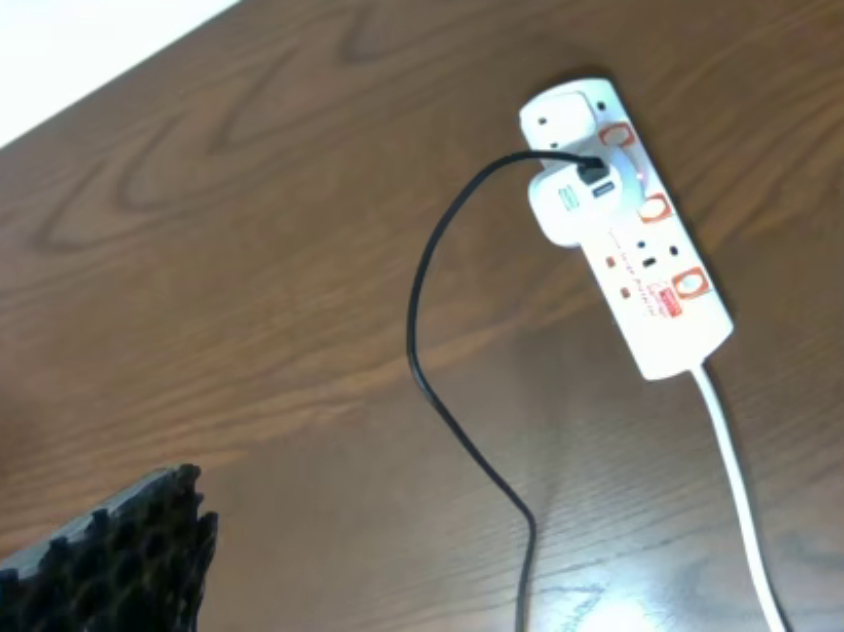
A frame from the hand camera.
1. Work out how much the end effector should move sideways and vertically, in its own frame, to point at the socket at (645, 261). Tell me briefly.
You'd move 3.5 inches to the right and 4.3 inches down.
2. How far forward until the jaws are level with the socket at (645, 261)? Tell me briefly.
The socket at (645, 261): 12.6 inches.
